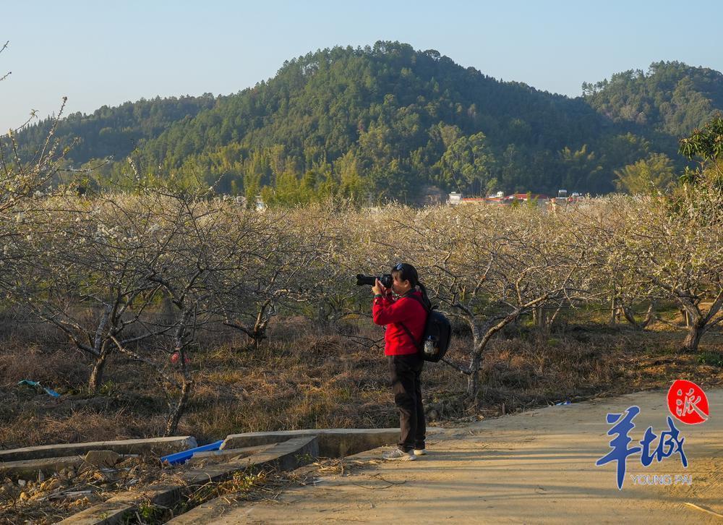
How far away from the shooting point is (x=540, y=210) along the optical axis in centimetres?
1956

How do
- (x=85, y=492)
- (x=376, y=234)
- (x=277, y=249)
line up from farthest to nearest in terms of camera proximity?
(x=376, y=234) > (x=277, y=249) > (x=85, y=492)

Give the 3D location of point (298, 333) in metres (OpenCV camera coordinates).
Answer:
(-1.19, 1.35, 13.48)

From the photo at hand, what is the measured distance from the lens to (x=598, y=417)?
6742mm

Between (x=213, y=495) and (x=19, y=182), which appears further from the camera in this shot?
(x=19, y=182)

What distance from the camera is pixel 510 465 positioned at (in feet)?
16.7

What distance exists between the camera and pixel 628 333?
1377 centimetres

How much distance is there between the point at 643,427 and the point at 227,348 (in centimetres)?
745

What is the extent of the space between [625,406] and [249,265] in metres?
5.11

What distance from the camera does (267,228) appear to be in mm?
12133

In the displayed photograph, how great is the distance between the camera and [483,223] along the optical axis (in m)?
12.2

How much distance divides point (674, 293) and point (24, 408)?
935 cm

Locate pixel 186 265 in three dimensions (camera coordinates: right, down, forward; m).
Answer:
(-2.10, 0.04, 8.50)

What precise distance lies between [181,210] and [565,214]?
10.6m

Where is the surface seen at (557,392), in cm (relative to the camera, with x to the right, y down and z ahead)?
(233, 154, 842)

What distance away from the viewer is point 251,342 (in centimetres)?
1219

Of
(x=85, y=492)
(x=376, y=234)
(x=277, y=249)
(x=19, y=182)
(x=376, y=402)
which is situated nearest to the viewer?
(x=85, y=492)

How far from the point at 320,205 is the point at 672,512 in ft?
85.0

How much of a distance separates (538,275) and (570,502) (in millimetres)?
6226

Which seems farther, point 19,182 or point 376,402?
point 376,402

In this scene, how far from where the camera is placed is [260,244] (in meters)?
10.4

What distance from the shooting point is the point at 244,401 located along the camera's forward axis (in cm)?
855

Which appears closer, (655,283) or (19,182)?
(19,182)
